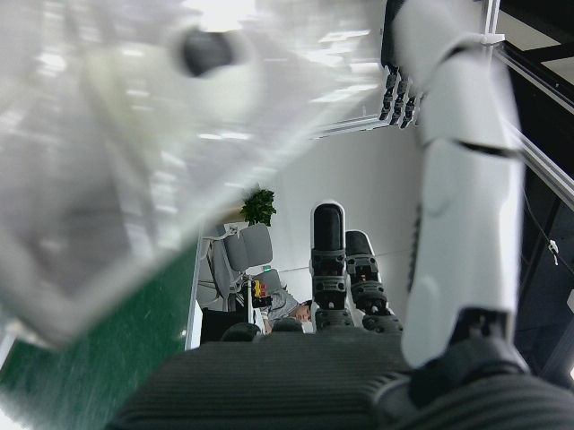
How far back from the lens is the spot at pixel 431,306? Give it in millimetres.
About 80 mm.
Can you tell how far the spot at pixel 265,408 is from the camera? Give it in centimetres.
About 7.6 cm.
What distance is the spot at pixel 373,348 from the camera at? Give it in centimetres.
About 9.2 cm.
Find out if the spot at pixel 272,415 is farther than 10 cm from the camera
No.
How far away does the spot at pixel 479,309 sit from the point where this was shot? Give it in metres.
About 0.076 m.
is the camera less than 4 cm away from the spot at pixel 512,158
No.
